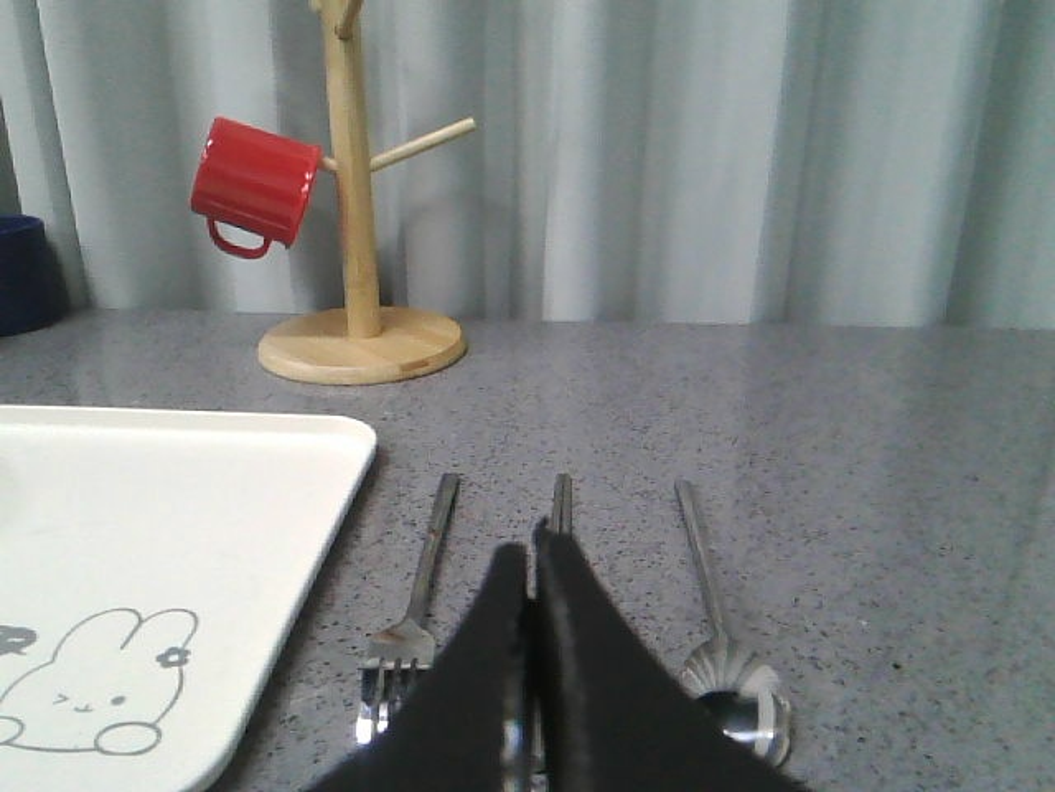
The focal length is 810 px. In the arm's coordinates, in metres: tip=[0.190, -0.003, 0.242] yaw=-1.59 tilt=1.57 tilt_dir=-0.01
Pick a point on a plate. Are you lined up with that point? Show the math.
Plate: at (167, 537)
Spot straight below the gripper: below the picture
Offset right in the picture ≈ -0.167 m
Offset up in the picture ≈ 0.221 m
Picture right, in the arm's axes = (cos(yaw), sin(yaw)) = (cos(-1.59), sin(-1.59)) = (-0.019, -1.000)
Picture up, in the arm's axes = (-sin(yaw), cos(yaw)) = (1.000, -0.019)
Move = offset right × picture right + offset up × picture up = -0.167 × (-0.019, -1.000) + 0.221 × (1.000, -0.019) = (0.224, 0.163) m
Goal = tip + move = (0.190, -0.003) + (0.224, 0.163) = (0.414, 0.160) m
Distance to move = √(0.224² + 0.163²) = 0.277 m
Lined up (within 0.02 m)? 0.277 ≥ 0.02, so no
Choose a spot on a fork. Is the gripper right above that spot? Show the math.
Fork: at (401, 652)
Spot straight below the gripper: below the picture
Offset right in the picture ≈ -0.048 m
Offset up in the picture ≈ 0.133 m
Picture right, in the arm's axes = (cos(yaw), sin(yaw)) = (cos(-1.59), sin(-1.59)) = (-0.019, -1.000)
Picture up, in the arm's axes = (-sin(yaw), cos(yaw)) = (1.000, -0.019)
Move = offset right × picture right + offset up × picture up = -0.048 × (-0.019, -1.000) + 0.133 × (1.000, -0.019) = (0.134, 0.045) m
Goal = tip + move = (0.190, -0.003) + (0.134, 0.045) = (0.324, 0.042) m
Distance to move = √(0.134² + 0.045²) = 0.141 m
Lined up (within 0.02 m)? 0.141 ≥ 0.02, so no
